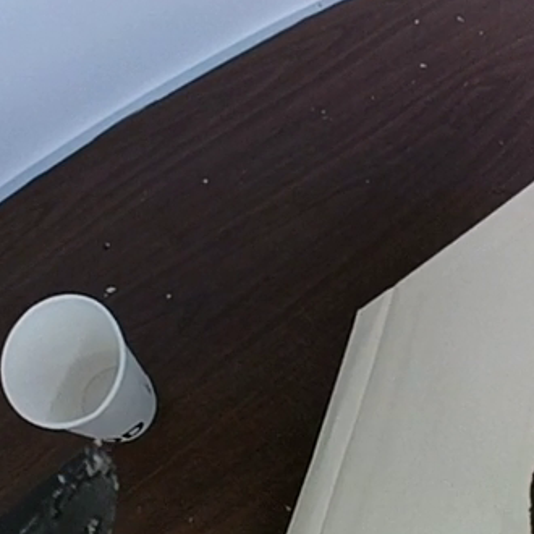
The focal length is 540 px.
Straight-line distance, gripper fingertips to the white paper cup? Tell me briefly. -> roughly 0.344 meters
